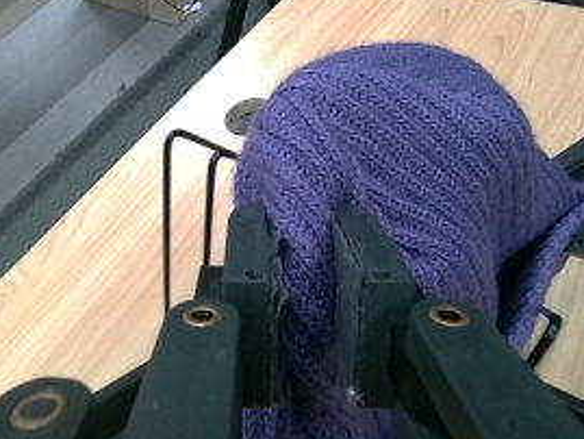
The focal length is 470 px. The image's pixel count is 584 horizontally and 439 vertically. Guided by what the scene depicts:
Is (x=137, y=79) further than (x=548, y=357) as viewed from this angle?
Yes

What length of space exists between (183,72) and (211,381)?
1.507 m

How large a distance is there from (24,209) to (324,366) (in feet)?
4.463

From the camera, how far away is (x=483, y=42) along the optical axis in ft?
1.482

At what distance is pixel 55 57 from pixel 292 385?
1.814 meters

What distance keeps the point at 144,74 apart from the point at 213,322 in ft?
5.017

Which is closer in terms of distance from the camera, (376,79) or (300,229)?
(300,229)

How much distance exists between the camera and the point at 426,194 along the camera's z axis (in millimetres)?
124

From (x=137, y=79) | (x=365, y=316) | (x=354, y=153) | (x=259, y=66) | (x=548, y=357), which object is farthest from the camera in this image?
(x=137, y=79)

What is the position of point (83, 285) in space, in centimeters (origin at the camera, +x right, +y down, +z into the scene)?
(-17.1, 5.4, 37.2)

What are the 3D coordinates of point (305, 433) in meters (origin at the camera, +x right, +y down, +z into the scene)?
(0.003, 0.046, 0.102)

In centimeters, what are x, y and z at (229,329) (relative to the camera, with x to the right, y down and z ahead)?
(-0.9, 1.6, 6.8)

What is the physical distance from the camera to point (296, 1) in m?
0.538

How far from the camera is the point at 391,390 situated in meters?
0.083

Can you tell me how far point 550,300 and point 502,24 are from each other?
280mm

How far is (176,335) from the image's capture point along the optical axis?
0.066m

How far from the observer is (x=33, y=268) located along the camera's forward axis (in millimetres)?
389

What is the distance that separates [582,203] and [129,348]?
291 mm

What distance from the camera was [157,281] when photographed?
36.4 cm

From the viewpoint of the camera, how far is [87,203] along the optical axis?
0.421 meters

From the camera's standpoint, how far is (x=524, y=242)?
7.35 inches

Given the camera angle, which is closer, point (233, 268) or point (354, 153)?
point (233, 268)

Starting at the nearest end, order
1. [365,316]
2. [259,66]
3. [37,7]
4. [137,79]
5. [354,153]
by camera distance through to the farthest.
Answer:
1. [365,316]
2. [354,153]
3. [259,66]
4. [37,7]
5. [137,79]
